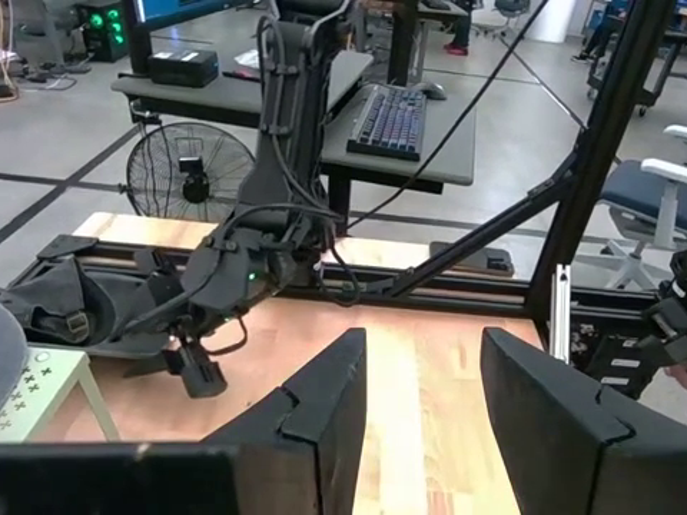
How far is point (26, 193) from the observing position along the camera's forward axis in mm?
2581

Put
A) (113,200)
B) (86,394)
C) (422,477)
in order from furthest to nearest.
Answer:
(113,200), (422,477), (86,394)

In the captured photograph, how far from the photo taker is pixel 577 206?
1.912 ft

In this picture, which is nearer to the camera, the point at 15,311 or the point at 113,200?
the point at 15,311

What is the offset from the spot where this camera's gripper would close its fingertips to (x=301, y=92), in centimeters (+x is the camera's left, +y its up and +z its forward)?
(6.0, 18.7, 36.5)

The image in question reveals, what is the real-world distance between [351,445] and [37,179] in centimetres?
317.6

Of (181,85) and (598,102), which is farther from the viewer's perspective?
(181,85)

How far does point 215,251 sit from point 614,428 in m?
0.46

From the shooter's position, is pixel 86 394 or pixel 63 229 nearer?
pixel 86 394

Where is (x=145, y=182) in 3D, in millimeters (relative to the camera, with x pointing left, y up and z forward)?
(829, 316, 2016)

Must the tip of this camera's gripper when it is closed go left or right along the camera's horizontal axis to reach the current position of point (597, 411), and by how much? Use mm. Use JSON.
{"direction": "right", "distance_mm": 18}

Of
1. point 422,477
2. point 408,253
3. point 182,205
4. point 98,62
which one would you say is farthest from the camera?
point 98,62

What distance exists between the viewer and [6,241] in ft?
7.31

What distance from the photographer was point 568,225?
23.63 inches

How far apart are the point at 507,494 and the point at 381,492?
5.22 inches

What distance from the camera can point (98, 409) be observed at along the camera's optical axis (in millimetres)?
429

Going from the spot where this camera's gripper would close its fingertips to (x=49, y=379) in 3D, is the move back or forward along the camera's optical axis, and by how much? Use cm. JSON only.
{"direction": "forward", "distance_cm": 26.4}

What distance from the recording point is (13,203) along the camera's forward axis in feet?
8.18

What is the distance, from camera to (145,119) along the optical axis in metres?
1.15

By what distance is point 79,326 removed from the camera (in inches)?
23.89

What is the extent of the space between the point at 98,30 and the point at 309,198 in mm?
5090

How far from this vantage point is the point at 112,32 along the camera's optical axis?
4578 millimetres

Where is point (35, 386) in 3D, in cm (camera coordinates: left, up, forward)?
(23.3, -9.9, 36.6)

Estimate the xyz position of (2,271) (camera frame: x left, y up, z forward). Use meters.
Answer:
(1.439, -0.058, 2.058)

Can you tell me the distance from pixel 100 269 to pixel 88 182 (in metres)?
2.35

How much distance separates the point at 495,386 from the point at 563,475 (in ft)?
0.09

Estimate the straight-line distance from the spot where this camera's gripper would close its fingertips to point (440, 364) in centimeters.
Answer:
52.8
